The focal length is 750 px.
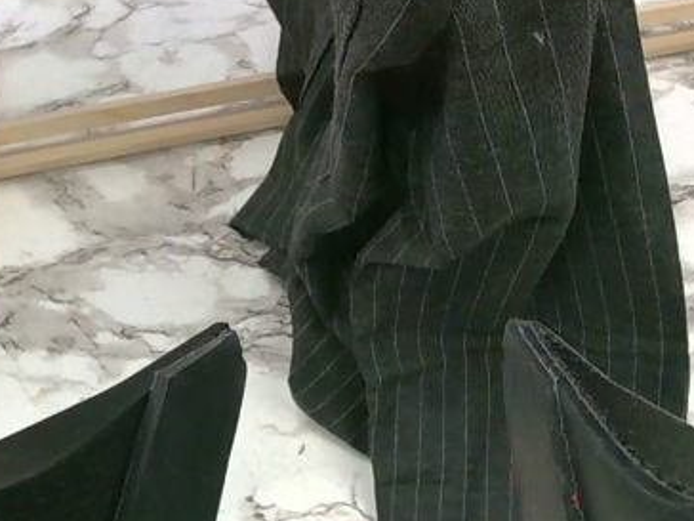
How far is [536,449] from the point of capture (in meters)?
0.112

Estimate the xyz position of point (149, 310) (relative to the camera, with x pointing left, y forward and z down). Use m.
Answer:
(0.116, 0.454, 0.029)

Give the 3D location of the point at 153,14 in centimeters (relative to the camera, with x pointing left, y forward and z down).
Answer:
(15.5, 61.1, -19.8)

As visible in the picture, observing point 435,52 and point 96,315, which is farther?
point 96,315

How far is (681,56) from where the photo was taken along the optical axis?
544 mm

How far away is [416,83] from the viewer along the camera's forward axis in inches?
8.25

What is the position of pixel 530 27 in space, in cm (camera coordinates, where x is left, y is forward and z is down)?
(-4.6, 18.1, -5.8)

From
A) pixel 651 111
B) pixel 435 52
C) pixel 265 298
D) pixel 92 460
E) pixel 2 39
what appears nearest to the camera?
pixel 92 460

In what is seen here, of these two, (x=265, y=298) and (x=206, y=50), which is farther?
(x=206, y=50)

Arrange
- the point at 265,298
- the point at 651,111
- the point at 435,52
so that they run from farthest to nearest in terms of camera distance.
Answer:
the point at 265,298 > the point at 651,111 > the point at 435,52

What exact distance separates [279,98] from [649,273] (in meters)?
0.306

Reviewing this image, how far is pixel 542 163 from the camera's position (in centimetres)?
21.6

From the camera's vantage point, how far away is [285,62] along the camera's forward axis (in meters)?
0.474

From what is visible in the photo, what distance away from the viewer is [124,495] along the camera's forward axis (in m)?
0.089

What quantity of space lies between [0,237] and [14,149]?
6.1 centimetres

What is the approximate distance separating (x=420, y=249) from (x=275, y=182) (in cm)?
22.8

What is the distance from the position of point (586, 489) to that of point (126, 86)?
0.541m

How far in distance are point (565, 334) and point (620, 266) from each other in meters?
0.050

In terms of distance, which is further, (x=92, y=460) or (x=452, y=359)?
(x=452, y=359)

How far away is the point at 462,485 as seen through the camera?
0.362 meters

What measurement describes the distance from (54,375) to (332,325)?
6.95 inches

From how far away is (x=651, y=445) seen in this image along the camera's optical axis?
3.20 inches

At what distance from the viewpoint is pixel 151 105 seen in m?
0.495
